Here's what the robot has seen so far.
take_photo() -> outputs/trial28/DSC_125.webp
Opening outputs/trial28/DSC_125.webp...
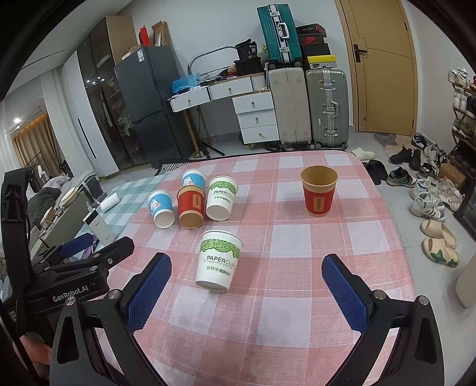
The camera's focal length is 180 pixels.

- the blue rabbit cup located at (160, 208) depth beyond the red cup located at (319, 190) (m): 0.103
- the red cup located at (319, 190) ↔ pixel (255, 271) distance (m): 0.180
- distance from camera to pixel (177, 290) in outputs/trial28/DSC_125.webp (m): 0.293
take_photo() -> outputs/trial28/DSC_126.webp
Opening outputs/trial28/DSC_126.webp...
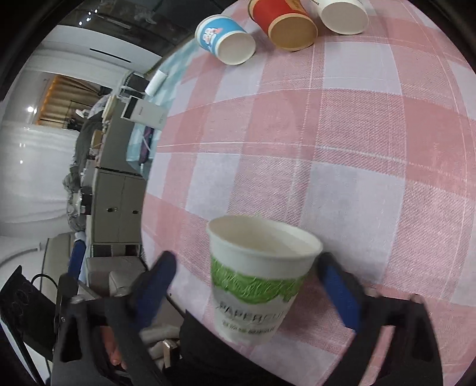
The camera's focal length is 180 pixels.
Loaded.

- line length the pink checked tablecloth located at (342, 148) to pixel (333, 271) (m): 0.092
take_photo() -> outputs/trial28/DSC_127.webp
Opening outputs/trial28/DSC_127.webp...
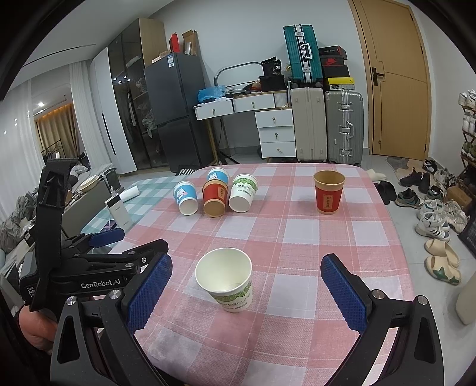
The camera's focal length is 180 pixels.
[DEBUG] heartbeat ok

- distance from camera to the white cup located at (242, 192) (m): 0.443
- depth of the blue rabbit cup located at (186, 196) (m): 0.473
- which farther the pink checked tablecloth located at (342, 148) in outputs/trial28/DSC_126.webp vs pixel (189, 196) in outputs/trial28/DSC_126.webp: pixel (189, 196) in outputs/trial28/DSC_126.webp
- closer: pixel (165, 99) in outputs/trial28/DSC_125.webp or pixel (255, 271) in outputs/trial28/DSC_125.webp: pixel (255, 271) in outputs/trial28/DSC_125.webp
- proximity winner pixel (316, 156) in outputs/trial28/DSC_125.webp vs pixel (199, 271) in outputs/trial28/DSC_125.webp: pixel (199, 271) in outputs/trial28/DSC_125.webp
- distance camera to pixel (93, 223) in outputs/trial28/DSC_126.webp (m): 0.769
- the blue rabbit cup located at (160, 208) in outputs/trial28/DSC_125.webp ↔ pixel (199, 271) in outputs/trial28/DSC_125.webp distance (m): 0.226
